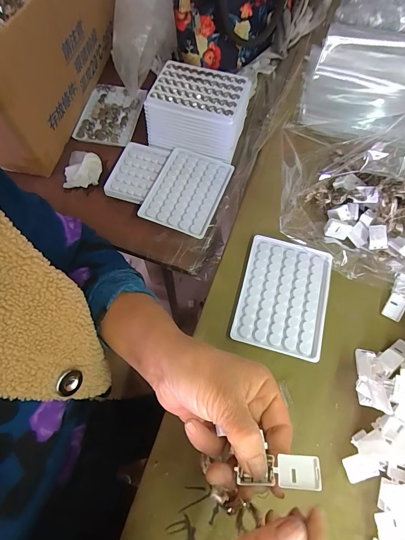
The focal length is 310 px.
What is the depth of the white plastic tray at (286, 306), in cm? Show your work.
Endpoints: (300, 244), (273, 351)
Physical span ≈ 12.2 cm
Span in the image = sqrt((300 - 273)^2 + (351 - 244)^2) = 110 px
Distance = focal length * physical span / span in the image = 310 * 12.2 / 110 = 34.4 cm
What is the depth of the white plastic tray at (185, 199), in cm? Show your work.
Endpoints: (203, 155), (171, 228)
Physical span ≈ 11.2 cm
Span in the image = sqrt((203 - 171)^2 + (228 - 155)^2) = 80 px
Distance = focal length * physical span / span in the image = 310 * 11.2 / 80 = 43.4 cm
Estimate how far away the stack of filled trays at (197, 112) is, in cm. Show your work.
Endpoints: (145, 99), (244, 122)
Physical span ≈ 14.6 cm
Span in the image = sqrt((244 - 145)^2 + (122 - 99)^2) = 102 px
Distance = focal length * physical span / span in the image = 310 * 14.6 / 102 = 44.4 cm
